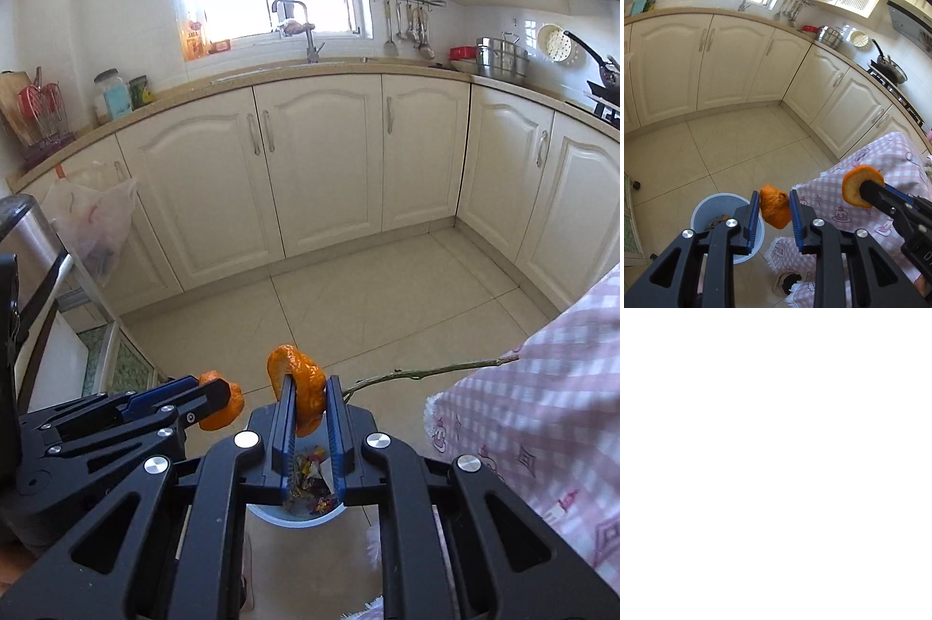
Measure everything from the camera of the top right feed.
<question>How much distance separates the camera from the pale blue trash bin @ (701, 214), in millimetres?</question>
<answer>427 mm.</answer>
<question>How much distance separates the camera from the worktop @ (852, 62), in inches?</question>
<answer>Approximately 32.1 in.</answer>
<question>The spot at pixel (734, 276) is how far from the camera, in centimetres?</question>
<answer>The camera is 47.0 cm from the spot at pixel (734, 276).</answer>
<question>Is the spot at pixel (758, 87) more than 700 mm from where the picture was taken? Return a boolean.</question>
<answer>true</answer>
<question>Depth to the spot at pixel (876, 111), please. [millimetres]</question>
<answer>Somewhere near 831 mm.</answer>
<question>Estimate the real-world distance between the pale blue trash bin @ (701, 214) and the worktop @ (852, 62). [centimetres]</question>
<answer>About 126.8 cm apart.</answer>
